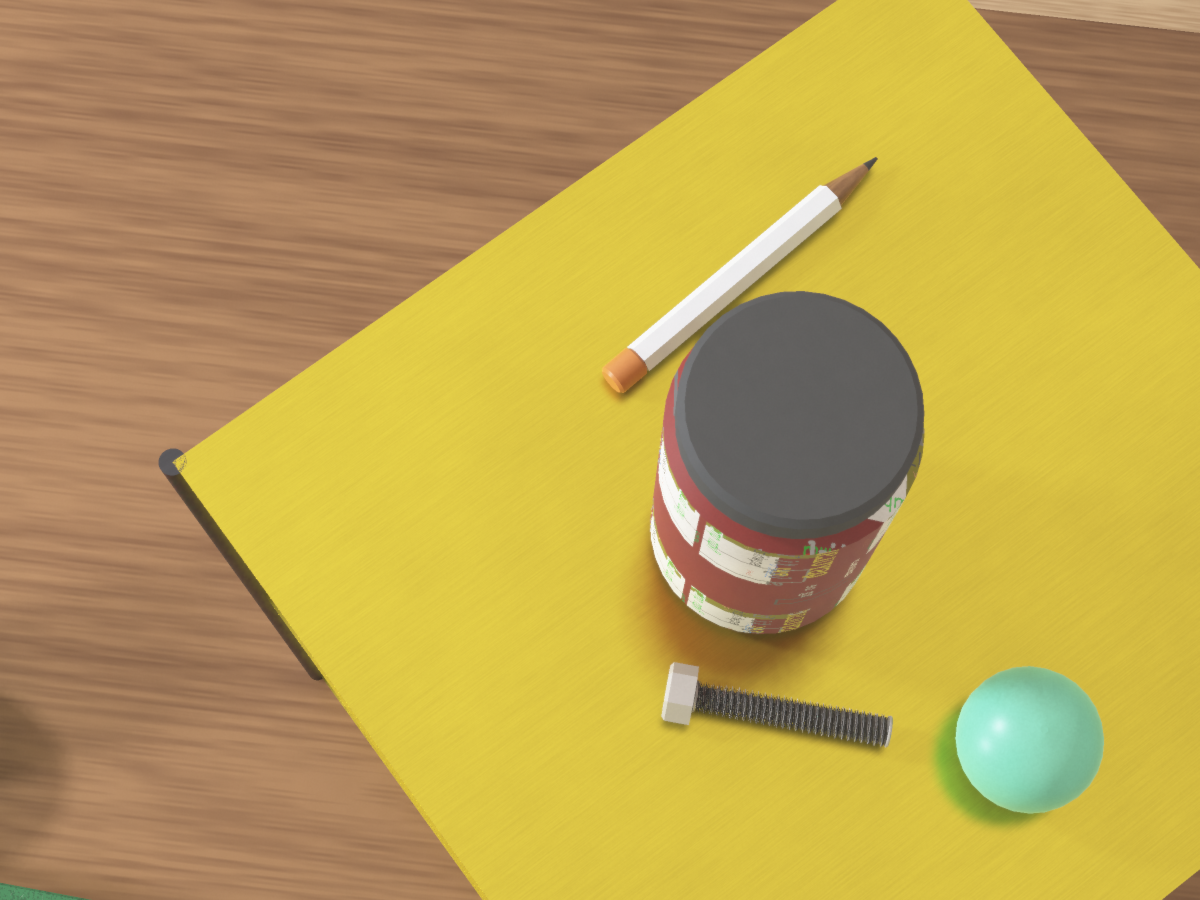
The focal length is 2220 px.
The ball at (1030,739) appears at a camera distance of 24.9in.
For the jar at (783,459) versus the bolt at (771,710), closer to the camera is the jar.
Looking at the pencil at (731,280) and the surface at (89,353), what sits nearer the lens is the pencil at (731,280).
Taking the surface at (1136,535) as the reference, the surface at (9,893) is farther away by 13.1in.
In this image, the depth of the surface at (104,326) is roughly 44.3in.
Looking at the surface at (42,898) and the surface at (333,380), what sits nearer the lens is the surface at (333,380).
Relative to the camera, the surface at (609,499) sits at a depth of 27.3in.
